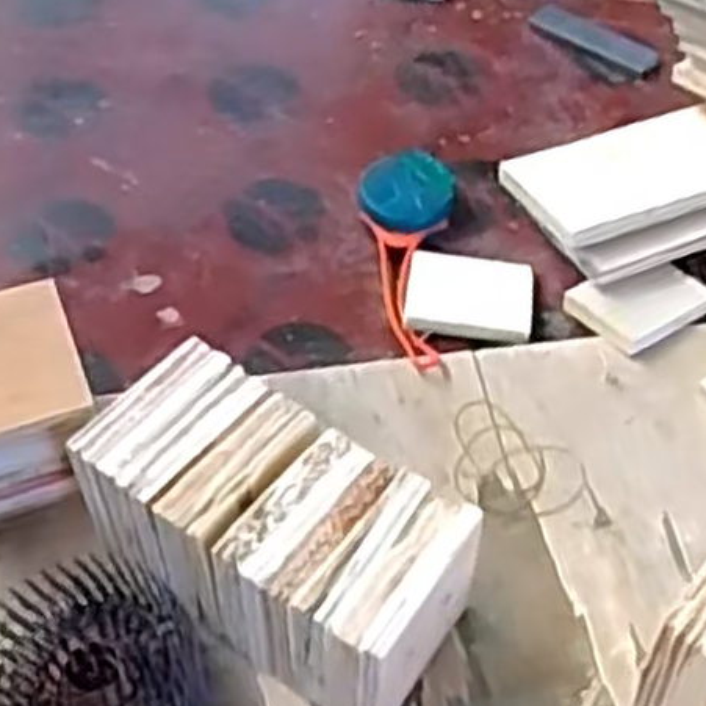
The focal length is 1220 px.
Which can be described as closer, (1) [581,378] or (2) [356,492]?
(2) [356,492]

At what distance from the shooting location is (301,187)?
34.14 inches

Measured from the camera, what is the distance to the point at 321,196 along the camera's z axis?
33.78 inches

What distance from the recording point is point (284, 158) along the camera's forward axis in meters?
0.878

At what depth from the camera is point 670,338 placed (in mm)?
763

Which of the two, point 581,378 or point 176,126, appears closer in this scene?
point 581,378

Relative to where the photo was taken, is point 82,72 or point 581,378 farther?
point 82,72

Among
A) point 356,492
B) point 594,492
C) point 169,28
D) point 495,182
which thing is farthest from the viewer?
point 169,28

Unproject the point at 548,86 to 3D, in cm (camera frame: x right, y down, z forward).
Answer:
(15.0, -20.4, 92.6)

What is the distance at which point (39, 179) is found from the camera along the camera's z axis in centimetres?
86.7

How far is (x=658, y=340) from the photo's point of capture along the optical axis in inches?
29.98

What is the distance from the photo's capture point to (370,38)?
971 mm

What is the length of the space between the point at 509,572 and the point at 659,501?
0.101m

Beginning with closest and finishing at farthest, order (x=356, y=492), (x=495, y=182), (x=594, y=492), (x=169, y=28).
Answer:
(x=356, y=492), (x=594, y=492), (x=495, y=182), (x=169, y=28)

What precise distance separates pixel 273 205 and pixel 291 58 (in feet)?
0.553

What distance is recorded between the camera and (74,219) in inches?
32.92

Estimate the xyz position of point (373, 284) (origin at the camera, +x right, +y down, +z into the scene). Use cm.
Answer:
(1.3, -4.6, 80.2)

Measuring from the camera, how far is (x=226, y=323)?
0.778 metres

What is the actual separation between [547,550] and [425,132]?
361 mm

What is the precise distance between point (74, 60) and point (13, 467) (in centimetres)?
42.8

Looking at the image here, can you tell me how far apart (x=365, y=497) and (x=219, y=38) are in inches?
20.34

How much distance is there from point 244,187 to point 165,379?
10.53 inches

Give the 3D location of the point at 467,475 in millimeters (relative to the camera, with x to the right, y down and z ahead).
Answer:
(64, 69, 694)
